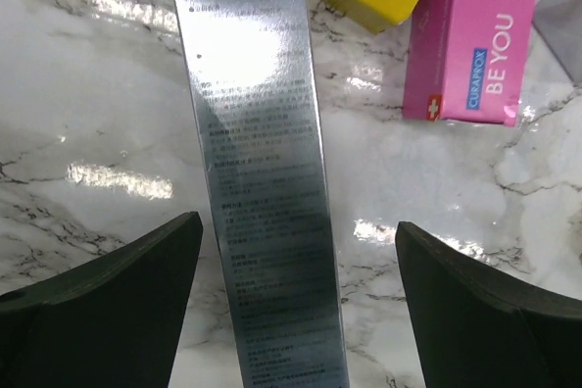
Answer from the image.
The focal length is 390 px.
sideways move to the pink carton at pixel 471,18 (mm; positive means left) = -65
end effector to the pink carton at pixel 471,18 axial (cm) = 5.2
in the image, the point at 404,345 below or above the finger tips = below
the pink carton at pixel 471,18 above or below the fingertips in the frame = above
